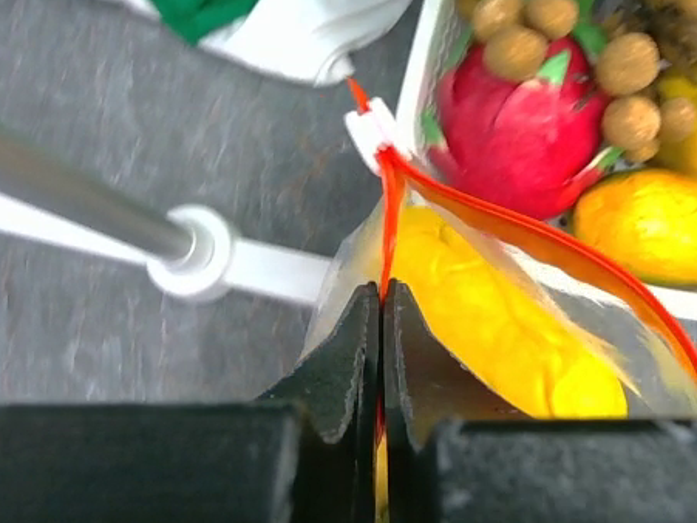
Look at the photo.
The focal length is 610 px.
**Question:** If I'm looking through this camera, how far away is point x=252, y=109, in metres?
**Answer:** 0.421 metres

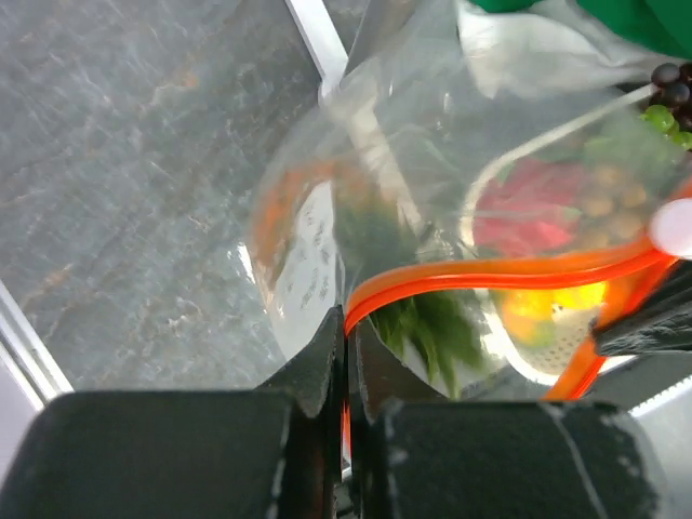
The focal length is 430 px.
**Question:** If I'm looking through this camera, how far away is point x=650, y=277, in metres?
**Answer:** 0.159 metres

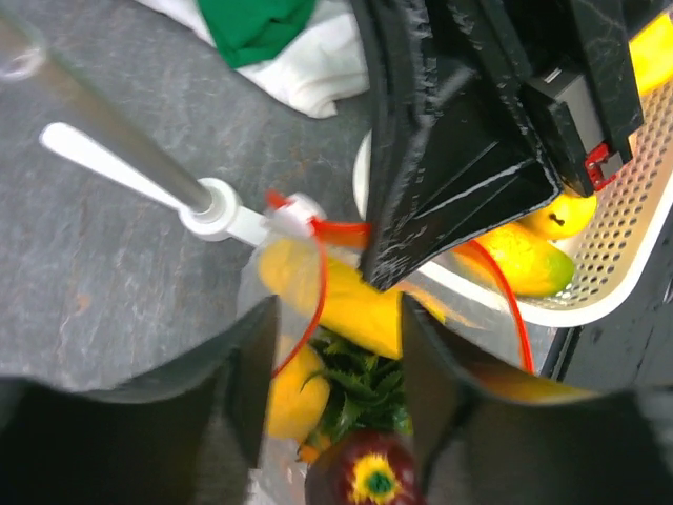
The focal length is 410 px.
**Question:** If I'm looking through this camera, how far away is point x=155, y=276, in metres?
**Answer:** 0.411 metres

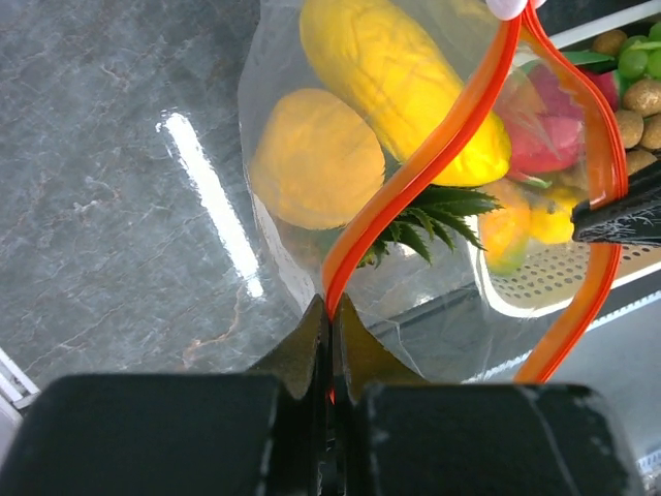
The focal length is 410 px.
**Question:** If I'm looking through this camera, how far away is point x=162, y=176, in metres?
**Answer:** 0.340 metres

